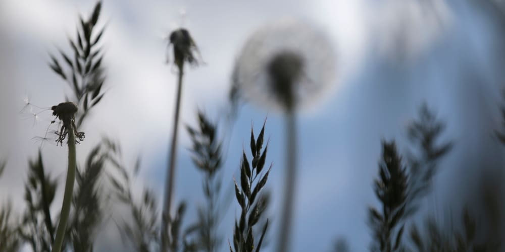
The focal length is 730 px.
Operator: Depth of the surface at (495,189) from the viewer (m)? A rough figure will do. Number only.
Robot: 0.41
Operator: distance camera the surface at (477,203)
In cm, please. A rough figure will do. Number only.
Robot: 40
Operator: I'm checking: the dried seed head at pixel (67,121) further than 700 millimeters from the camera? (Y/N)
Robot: N
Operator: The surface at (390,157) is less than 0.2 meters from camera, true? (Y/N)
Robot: N
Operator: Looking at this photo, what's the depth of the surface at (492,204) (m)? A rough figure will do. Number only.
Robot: 0.40
